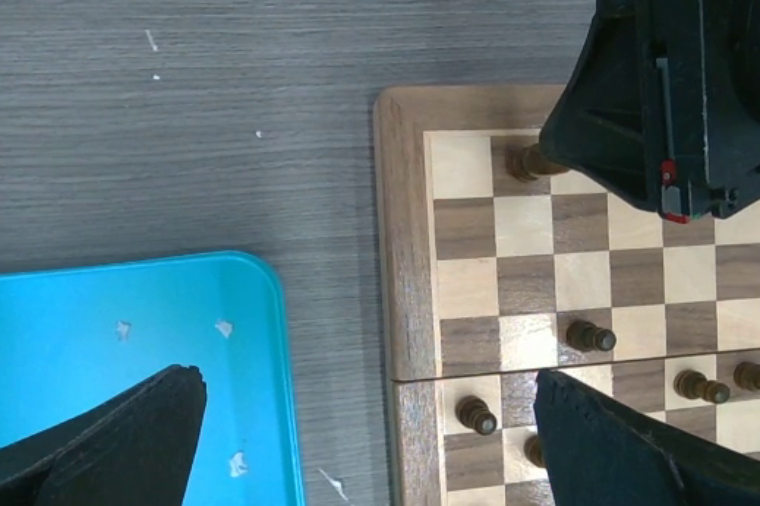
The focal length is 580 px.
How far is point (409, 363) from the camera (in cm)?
28.2
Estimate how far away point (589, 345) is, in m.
0.28
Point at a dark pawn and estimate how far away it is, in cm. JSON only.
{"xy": [475, 416], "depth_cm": 26.9}
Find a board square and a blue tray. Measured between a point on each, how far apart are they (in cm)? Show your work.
Board square: at (464, 234), depth ≈ 28.2 cm
Blue tray: at (16, 354), depth ≈ 27.7 cm
Gap in the image plane ≈ 22.6 cm
Depth gap = 28.2 − 27.7 = 0.5 cm
Total distance = √(gap in the image plane² + depth gap²) = √(22.6² + 0.5²) = 22.6 cm
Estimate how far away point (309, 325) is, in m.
0.30
